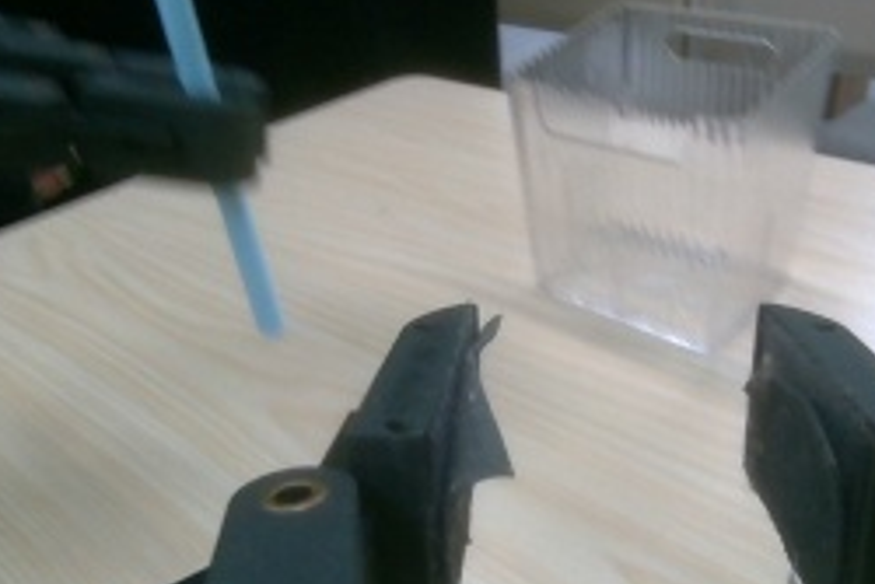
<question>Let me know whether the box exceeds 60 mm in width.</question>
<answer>yes</answer>
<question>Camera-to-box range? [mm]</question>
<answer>284 mm</answer>
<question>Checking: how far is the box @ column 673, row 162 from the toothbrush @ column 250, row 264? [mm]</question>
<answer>155 mm</answer>
